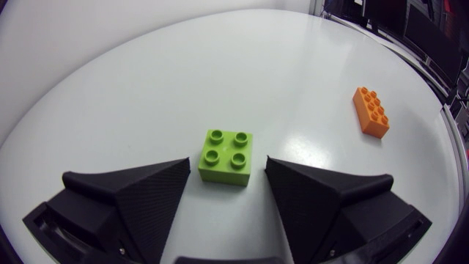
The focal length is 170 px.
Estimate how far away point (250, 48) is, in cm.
26.8
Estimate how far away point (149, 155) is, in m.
0.122
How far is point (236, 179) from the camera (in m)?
0.100
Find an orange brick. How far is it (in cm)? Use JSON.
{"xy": [368, 98], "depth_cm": 14.0}
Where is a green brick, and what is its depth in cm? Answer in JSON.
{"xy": [223, 169], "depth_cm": 9.6}
